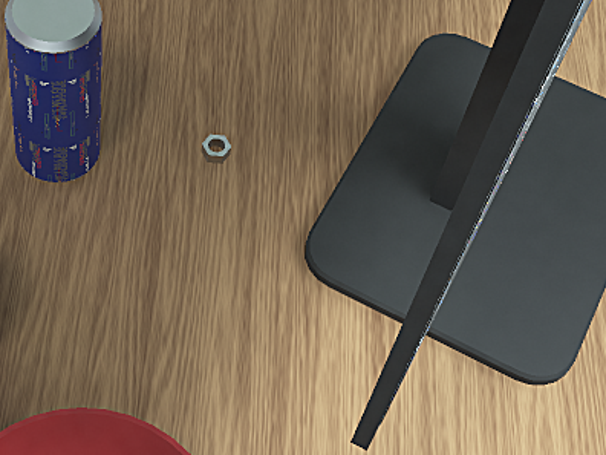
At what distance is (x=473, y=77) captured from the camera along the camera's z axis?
2.836 ft

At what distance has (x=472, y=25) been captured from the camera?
0.902 m

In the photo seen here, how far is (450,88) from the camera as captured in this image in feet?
2.811

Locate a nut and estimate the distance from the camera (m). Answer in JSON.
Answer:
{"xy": [216, 155], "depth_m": 0.805}

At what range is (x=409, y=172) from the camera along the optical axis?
0.816 m

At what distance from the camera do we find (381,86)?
86.3 cm

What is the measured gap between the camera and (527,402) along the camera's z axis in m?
0.755

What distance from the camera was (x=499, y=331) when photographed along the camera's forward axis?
2.510 feet

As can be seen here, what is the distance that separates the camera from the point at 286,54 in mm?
866

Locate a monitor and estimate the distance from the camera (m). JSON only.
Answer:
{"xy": [551, 183], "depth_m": 0.827}
